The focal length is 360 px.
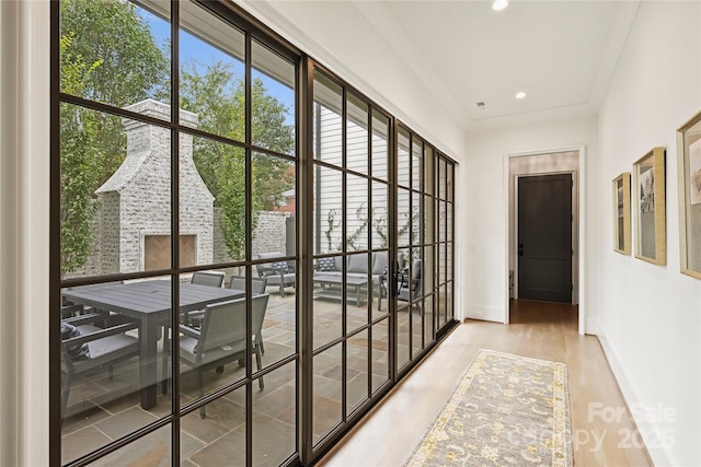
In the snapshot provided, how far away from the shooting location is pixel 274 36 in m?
1.64

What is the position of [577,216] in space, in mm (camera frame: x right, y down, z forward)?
(3822, -295, 6070)

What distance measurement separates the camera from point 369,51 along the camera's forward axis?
230 cm

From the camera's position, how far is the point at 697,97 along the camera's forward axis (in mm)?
1364

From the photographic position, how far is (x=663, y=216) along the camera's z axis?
5.90 ft

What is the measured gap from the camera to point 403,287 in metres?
3.11

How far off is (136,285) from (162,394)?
15.4 inches

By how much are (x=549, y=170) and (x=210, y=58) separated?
6.23m

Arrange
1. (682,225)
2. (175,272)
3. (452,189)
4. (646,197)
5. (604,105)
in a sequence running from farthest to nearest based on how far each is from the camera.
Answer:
(452,189) → (604,105) → (646,197) → (682,225) → (175,272)

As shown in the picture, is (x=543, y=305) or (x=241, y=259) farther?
(x=543, y=305)

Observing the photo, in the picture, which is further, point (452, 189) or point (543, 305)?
point (543, 305)

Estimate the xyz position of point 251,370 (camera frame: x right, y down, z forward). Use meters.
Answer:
(-0.43, 0.60, 1.57)

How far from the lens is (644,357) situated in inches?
85.9

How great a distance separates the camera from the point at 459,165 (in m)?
4.73

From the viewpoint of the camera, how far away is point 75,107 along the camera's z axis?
3.23ft

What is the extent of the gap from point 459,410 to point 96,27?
271 cm

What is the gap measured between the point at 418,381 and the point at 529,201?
464 cm

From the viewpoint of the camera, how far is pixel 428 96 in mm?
3441

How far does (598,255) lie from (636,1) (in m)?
2.83

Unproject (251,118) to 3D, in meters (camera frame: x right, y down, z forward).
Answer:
(-0.43, -0.50, 1.56)

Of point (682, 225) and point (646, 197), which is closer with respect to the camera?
point (682, 225)

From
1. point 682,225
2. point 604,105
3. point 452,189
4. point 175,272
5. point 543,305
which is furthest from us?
point 543,305

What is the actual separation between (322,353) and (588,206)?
3891 mm
